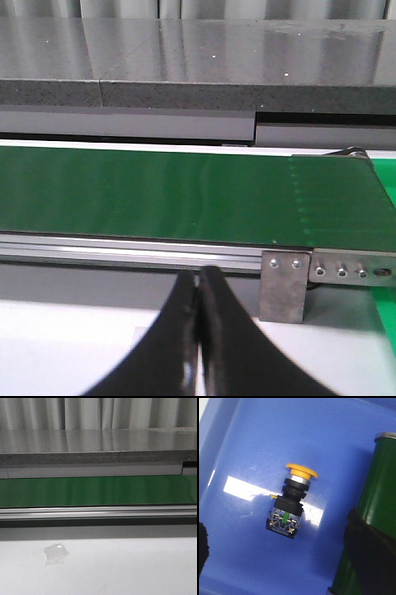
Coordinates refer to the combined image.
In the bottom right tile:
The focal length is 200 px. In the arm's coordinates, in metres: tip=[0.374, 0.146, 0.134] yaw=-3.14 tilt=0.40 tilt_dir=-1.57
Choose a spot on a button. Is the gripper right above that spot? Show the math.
Button: at (292, 499)
Going straight down, the gripper lands at: (272, 523)
Offset right in the image ≈ 0.020 m
Offset up in the image ≈ 0.026 m
Image right, in the arm's axes = (cos(yaw), sin(yaw)) = (cos(-3.14), sin(-3.14)) = (-1.000, -0.002)
Image up, in the arm's axes = (-sin(yaw), cos(yaw)) = (0.002, -1.000)
Move = offset right × image right + offset up × image up = 0.020 × (-1.000, -0.002) + 0.026 × (0.002, -1.000) = (-0.020, -0.026) m
New position = tip + move = (0.374, 0.146) + (-0.020, -0.026) = (0.354, 0.120) m
Distance to move = √((-0.020)² + (-0.026)²) = 0.033 m
Lined up (within 0.02 m)? 0.033 ≥ 0.02, so no
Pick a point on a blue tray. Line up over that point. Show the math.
Blue tray: at (246, 439)
Going straight down, the gripper lands at: (272, 523)
Offset right in the image ≈ -0.035 m
Offset up in the image ≈ 0.097 m
Image right, in the arm's axes = (cos(yaw), sin(yaw)) = (cos(-3.14), sin(-3.14)) = (-1.000, -0.002)
Image up, in the arm's axes = (-sin(yaw), cos(yaw)) = (0.002, -1.000)
Move = offset right × image right + offset up × image up = -0.035 × (-1.000, -0.002) + 0.097 × (0.002, -1.000) = (0.035, -0.097) m
New position = tip + move = (0.374, 0.146) + (0.035, -0.097) = (0.409, 0.049) m
Distance to move = √(0.035² + (-0.097)²) = 0.103 m
Already lined up (within 0.02 m)? 0.103 ≥ 0.02, so no
